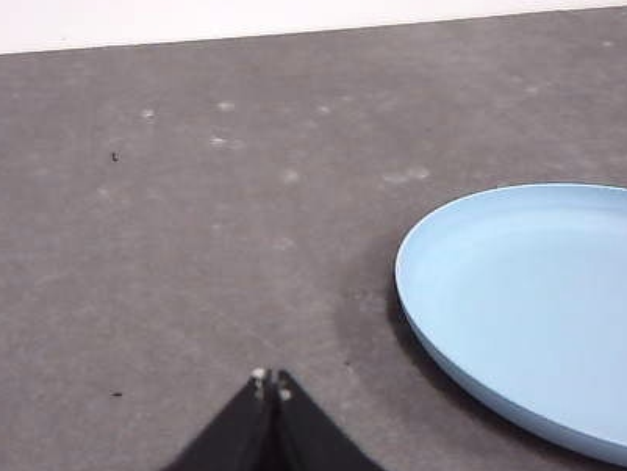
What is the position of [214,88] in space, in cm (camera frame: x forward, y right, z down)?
(62.7, -8.7, -13.0)

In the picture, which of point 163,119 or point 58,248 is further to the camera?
point 163,119

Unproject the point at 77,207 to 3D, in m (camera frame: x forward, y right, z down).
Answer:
(0.440, -0.149, -0.018)

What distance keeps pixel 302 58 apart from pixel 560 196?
36.1cm

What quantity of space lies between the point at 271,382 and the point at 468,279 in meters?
0.253

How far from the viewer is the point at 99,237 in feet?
1.339

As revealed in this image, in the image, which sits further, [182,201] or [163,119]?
[163,119]

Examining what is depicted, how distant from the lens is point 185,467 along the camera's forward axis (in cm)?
9.2

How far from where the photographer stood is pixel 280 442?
4.13 inches

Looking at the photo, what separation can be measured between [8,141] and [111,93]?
0.119 meters

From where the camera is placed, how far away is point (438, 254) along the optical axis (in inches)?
14.64

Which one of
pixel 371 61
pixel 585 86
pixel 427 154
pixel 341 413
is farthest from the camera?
pixel 371 61

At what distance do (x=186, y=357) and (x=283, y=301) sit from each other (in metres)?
0.062

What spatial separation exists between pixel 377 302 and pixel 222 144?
21.7 centimetres

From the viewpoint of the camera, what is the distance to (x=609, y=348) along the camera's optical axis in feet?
1.064

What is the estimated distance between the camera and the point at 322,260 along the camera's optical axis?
15.45 inches

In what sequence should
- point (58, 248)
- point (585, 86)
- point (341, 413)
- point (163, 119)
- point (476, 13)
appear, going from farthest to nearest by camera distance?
point (476, 13) → point (585, 86) → point (163, 119) → point (58, 248) → point (341, 413)

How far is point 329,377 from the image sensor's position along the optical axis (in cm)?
31.1

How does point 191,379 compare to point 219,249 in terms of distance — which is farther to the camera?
point 219,249

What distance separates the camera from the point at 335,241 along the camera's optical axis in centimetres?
40.9

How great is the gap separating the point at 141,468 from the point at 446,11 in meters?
0.679

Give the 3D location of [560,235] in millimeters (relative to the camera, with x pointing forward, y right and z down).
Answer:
(399, 135, 0)

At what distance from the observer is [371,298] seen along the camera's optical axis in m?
0.362
